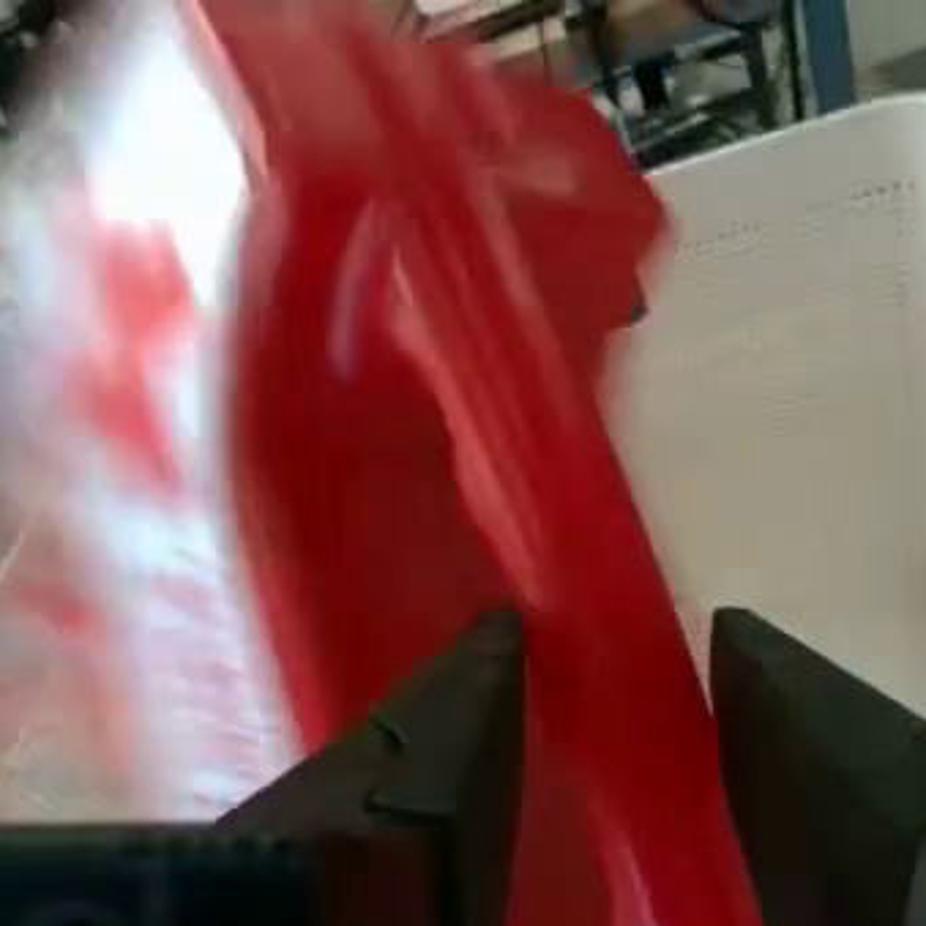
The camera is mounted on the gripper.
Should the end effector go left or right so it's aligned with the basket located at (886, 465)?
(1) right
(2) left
1
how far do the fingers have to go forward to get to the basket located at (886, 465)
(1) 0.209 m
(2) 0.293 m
1
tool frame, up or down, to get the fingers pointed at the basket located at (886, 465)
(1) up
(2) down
2
